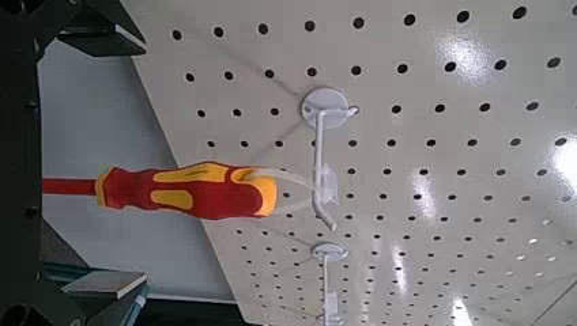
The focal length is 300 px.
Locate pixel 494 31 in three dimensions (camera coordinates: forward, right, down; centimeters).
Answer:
(16.7, 11.7, -7.7)

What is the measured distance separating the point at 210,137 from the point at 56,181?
4.11 inches

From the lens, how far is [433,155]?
0.226 metres

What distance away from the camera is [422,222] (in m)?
0.275

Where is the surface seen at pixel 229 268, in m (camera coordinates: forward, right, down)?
(0.370, -0.077, 0.129)

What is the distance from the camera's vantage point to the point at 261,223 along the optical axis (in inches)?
11.94

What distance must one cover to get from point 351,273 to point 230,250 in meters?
0.144

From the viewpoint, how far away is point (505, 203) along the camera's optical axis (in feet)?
0.816

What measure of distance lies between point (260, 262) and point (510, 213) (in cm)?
26.0

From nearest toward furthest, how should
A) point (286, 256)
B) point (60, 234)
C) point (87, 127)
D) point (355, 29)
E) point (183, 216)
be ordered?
point (355, 29) → point (87, 127) → point (286, 256) → point (183, 216) → point (60, 234)

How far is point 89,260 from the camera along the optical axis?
0.468m

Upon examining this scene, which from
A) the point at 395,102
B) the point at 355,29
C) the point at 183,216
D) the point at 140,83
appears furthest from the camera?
the point at 183,216

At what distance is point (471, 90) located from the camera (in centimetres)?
19.0

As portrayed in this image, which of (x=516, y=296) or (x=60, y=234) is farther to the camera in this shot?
(x=60, y=234)

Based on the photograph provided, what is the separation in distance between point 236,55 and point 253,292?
0.328m

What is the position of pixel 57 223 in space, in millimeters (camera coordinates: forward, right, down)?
(407, -323, 80)

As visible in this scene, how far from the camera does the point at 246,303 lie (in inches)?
16.91

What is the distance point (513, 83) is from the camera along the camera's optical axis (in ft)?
0.605

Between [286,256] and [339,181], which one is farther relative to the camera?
[286,256]

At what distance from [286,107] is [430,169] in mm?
125

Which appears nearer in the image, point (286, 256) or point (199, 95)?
point (199, 95)

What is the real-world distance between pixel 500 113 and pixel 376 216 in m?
0.131

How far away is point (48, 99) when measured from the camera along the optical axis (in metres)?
0.270
